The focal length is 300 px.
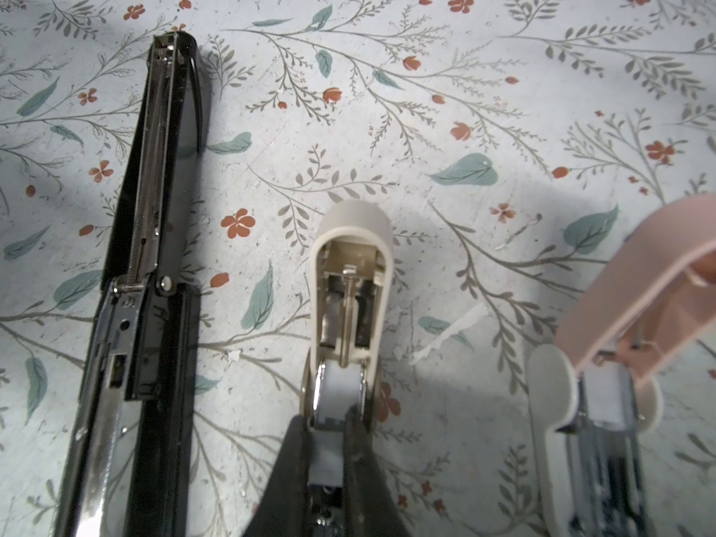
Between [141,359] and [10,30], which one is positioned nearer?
[141,359]

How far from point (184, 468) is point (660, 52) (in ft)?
1.04

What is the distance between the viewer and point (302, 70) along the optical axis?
0.19 metres

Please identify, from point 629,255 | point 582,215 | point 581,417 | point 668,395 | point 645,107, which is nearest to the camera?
point 629,255

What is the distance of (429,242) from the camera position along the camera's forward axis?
149 mm

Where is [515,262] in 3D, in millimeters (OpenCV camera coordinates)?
(71, -3, 147)

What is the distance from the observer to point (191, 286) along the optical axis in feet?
0.44

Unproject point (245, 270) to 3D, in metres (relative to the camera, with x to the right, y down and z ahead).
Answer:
(-0.056, 0.001, 0.143)

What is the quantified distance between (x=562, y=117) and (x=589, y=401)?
139 millimetres

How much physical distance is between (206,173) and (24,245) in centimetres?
10.4

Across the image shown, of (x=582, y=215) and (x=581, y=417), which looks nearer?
(x=581, y=417)

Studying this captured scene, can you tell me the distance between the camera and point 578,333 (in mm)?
106

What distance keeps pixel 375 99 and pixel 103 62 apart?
192mm

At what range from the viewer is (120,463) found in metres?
0.09

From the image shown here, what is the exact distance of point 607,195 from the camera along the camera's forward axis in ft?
0.52

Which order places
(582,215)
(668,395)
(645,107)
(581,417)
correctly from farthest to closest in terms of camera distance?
(645,107) > (582,215) > (668,395) > (581,417)

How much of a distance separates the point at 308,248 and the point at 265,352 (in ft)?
0.16

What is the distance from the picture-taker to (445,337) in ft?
0.44

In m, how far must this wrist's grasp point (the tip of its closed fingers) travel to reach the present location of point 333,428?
0.01

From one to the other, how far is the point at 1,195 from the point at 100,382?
0.15 meters

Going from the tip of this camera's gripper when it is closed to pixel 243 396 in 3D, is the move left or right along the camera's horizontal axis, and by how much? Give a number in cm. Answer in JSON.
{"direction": "left", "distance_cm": 3.8}

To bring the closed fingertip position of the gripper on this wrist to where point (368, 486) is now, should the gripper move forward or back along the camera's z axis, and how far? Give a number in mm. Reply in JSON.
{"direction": "back", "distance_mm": 28}

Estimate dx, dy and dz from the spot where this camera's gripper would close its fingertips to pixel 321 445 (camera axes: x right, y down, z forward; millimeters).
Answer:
(-2, 8, 8)

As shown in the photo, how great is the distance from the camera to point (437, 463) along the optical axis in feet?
0.39

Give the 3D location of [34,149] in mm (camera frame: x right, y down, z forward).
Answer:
(-201, -69, 165)

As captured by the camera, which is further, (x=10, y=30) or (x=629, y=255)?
(x=10, y=30)

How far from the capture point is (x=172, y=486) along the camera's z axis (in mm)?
107
